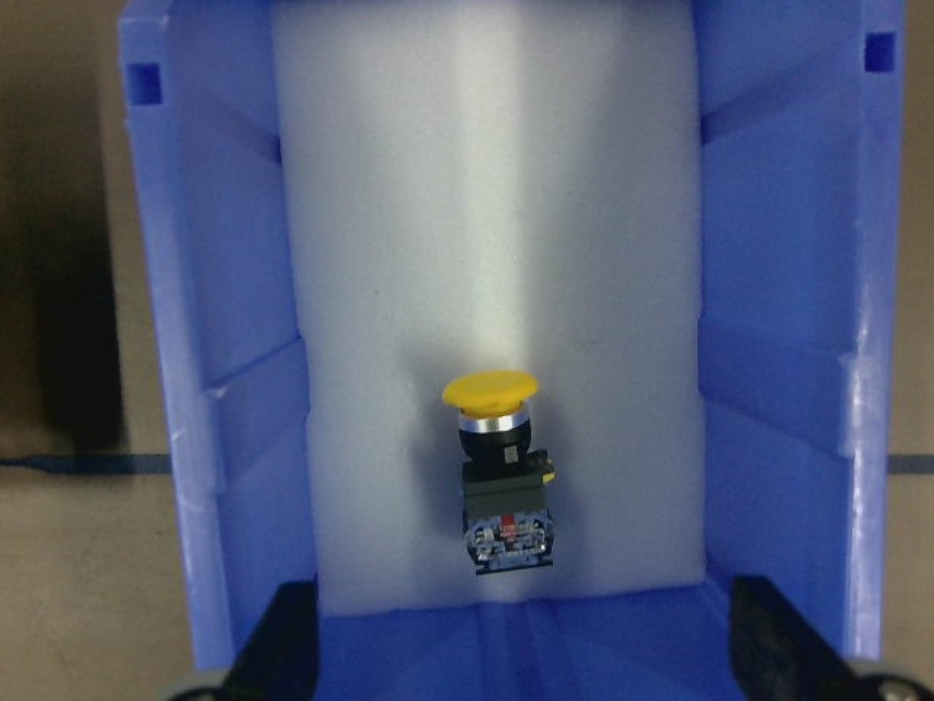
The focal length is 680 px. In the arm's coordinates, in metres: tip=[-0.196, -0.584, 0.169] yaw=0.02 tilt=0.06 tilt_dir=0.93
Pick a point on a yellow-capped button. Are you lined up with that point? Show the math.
Yellow-capped button: at (496, 469)
Where the gripper would land: (492, 482)
Gap right in the picture ~ 0.002 m
Gap up in the picture ~ 0.004 m
Picture right, in the arm's axes = (cos(yaw), sin(yaw)) = (cos(0.02), sin(0.02)) = (1.000, 0.020)
Picture up, in the arm's axes = (-sin(yaw), cos(yaw)) = (-0.020, 1.000)
Move = gap right * picture right + gap up * picture up = 0.002 * (1.000, 0.020) + 0.004 * (-0.020, 1.000) = (0.002, 0.004) m
Target = tip + move = (-0.196, -0.584) + (0.002, 0.004) = (-0.194, -0.580) m
Length of the move = sqrt(0.002**2 + 0.004**2) = 0.004 m
Lined up (within 0.02 m)? 0.004 < 0.02, so yes
